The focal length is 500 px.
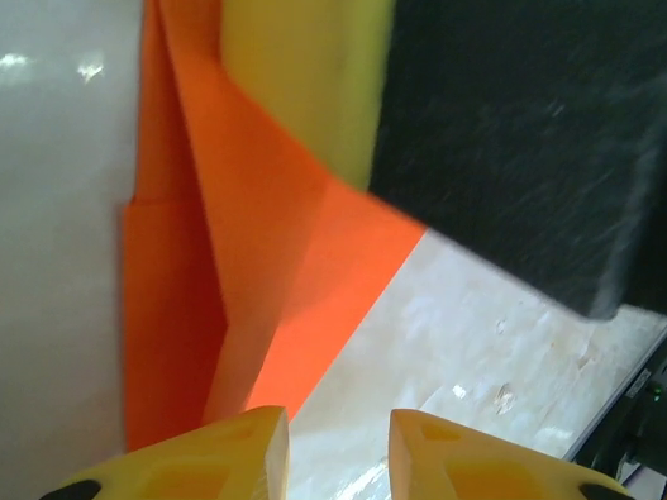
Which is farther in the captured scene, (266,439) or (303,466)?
(303,466)

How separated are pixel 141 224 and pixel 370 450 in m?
0.105

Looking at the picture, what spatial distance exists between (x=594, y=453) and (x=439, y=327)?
25.5 centimetres

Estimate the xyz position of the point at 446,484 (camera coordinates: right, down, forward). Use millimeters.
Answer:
(15, 30, 64)

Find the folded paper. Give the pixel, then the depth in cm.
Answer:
[194,272], 9.3 cm

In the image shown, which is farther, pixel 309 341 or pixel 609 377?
pixel 609 377

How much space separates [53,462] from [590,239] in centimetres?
9.0

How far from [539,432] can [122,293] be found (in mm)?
249

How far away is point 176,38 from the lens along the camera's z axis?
0.078m

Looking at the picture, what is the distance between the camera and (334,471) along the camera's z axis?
0.143m

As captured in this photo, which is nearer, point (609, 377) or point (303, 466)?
point (303, 466)

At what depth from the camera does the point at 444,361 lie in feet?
0.558

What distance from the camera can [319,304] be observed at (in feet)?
0.391

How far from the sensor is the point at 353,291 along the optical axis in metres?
0.127

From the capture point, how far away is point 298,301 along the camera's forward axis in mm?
114

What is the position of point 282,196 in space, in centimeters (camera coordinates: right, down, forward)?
(-1.0, -1.1, 10.2)

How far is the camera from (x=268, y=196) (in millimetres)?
100

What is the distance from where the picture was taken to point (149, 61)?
7.8 cm
